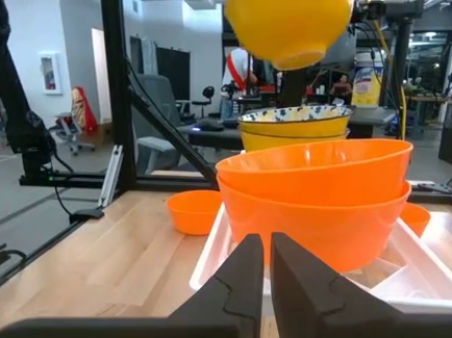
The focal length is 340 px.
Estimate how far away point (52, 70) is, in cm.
495.7
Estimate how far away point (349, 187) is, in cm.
15.9
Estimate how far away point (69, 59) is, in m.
4.956
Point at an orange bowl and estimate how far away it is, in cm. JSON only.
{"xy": [343, 233], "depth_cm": 16.2}
